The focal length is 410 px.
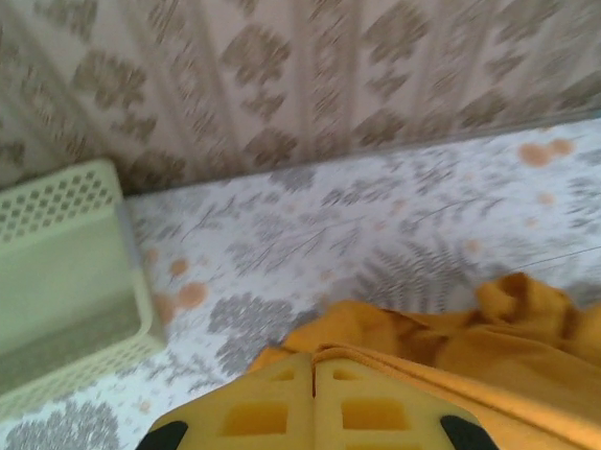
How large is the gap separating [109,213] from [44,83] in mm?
165

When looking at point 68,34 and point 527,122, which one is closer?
point 68,34

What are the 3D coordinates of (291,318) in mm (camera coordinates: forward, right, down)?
(432, -10, 100)

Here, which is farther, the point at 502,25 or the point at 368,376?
the point at 502,25

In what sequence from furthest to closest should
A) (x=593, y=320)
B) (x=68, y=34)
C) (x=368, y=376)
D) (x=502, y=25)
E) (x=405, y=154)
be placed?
(x=405, y=154) > (x=502, y=25) > (x=593, y=320) > (x=68, y=34) > (x=368, y=376)

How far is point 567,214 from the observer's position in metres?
0.476

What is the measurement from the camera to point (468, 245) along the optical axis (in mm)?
463

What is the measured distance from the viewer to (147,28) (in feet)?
1.150

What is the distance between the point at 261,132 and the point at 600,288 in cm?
41.6

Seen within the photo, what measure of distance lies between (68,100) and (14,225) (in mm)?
163

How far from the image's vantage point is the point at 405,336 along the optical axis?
1.302 ft

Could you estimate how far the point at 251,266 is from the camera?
46.3 centimetres

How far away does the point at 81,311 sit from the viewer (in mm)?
443

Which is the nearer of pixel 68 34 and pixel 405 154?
pixel 68 34

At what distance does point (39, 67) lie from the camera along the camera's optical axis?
36.1 centimetres

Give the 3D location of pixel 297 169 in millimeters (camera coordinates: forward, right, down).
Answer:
(523, -4, -71)

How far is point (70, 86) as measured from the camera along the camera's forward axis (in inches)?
15.11

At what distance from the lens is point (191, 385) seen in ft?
1.326

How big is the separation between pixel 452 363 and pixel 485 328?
0.051 metres

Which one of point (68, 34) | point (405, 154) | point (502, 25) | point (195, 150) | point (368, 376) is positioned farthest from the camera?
point (405, 154)

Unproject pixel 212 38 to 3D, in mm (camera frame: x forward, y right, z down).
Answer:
(370, -80, -170)

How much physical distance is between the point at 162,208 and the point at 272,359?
0.233 metres

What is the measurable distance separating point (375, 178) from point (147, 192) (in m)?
0.299
